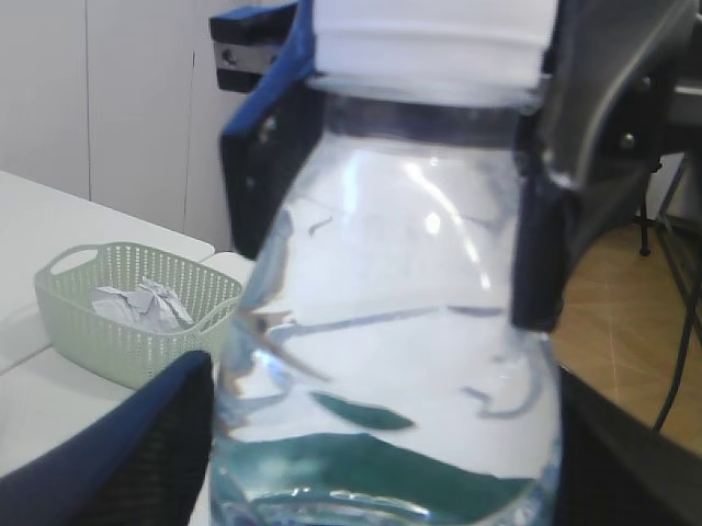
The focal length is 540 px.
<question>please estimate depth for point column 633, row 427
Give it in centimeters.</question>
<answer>8.5 cm</answer>
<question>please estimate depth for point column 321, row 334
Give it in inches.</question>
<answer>3.3 in</answer>
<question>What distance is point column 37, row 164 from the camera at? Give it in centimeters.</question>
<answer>124.7 cm</answer>
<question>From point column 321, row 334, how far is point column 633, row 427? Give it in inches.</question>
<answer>2.0 in</answer>
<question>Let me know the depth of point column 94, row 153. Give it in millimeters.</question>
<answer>1402 mm</answer>
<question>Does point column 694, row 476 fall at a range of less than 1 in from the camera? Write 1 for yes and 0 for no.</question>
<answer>0</answer>
